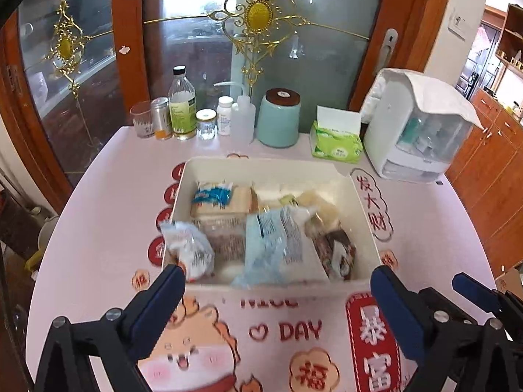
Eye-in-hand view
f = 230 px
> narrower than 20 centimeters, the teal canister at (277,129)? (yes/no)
yes
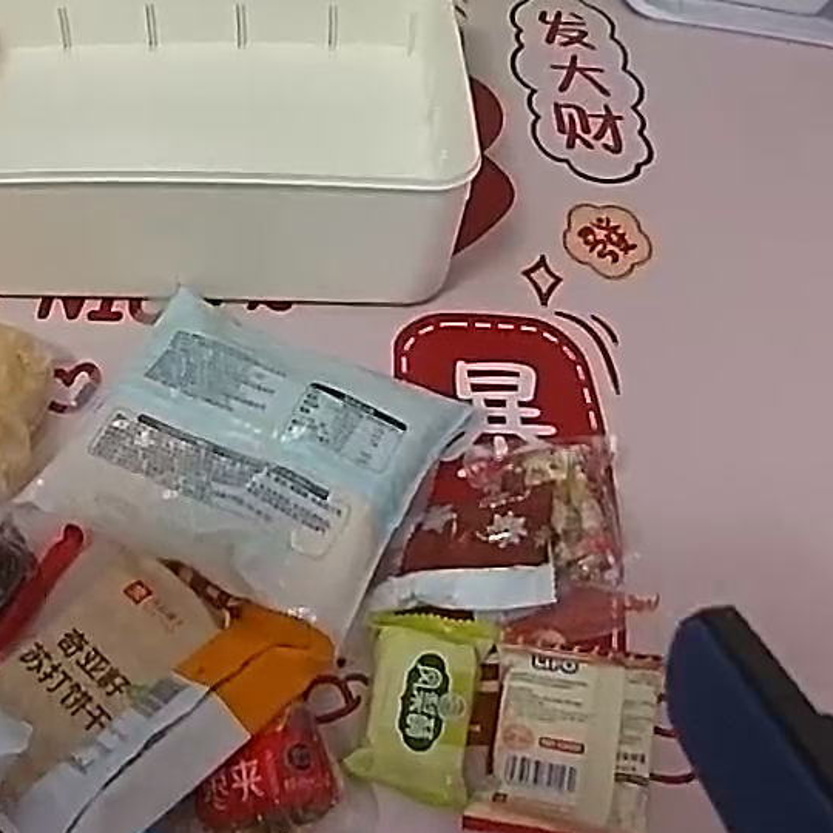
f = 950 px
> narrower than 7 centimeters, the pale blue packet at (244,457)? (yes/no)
no
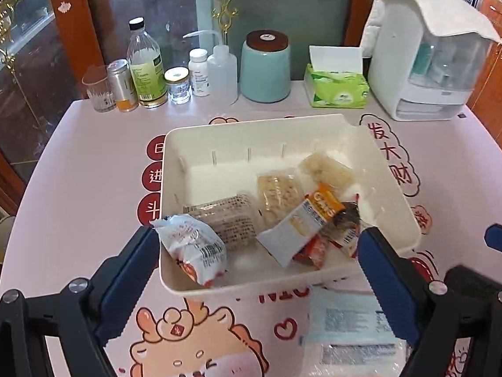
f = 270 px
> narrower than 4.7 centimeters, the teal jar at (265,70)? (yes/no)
no
